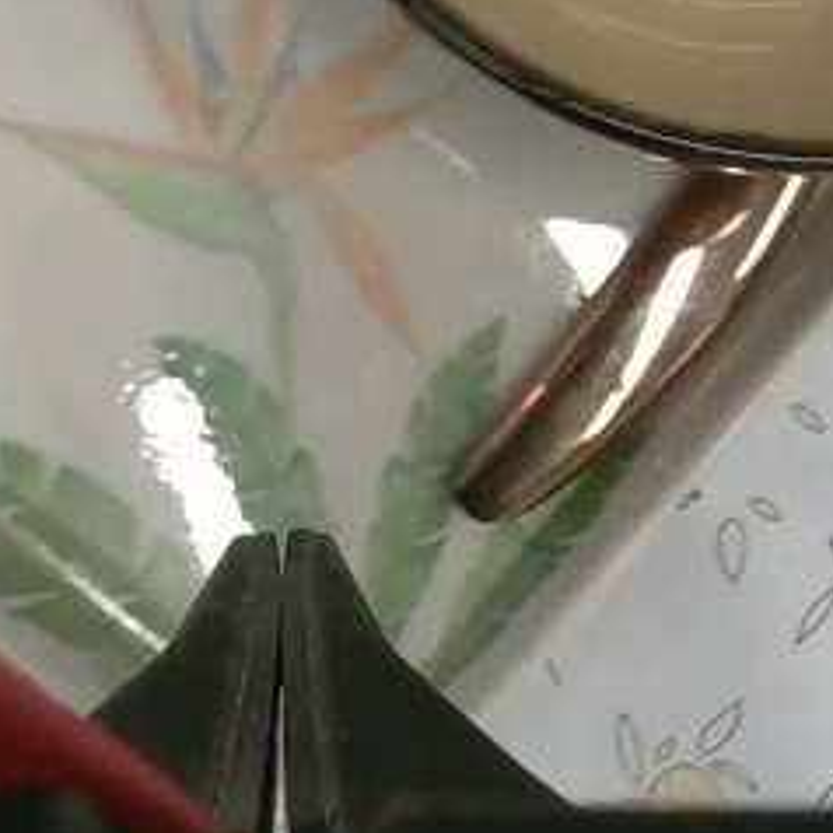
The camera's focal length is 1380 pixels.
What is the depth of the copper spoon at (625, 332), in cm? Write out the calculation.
True size ≈ 1.7 cm
Edges: (588, 302), (678, 374)
Size in the image = √((678 - 588)² + (374 - 302)²) = 115 px
Distance = focal length × true size / size in the image = 1380 × 1.7 / 115 = 20.4 cm
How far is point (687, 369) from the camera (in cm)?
20.8
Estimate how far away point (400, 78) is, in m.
0.214
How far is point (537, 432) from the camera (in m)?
0.212
